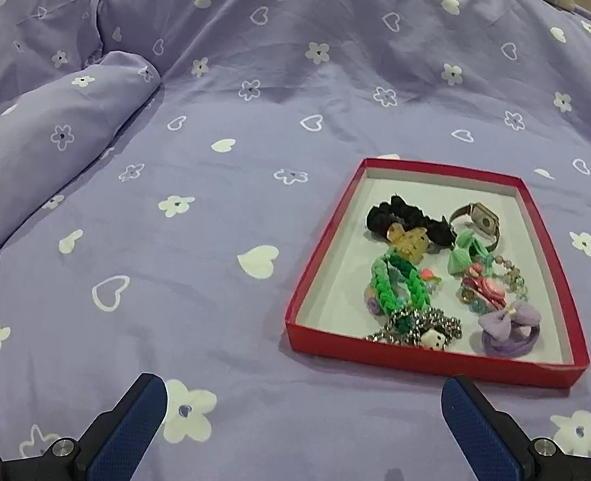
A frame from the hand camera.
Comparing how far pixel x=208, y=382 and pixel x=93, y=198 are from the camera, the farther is pixel x=93, y=198.
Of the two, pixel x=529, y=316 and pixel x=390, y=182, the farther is pixel x=390, y=182.
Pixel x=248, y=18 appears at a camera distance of 20.3 in.
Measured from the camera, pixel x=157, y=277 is 10.8 in away.
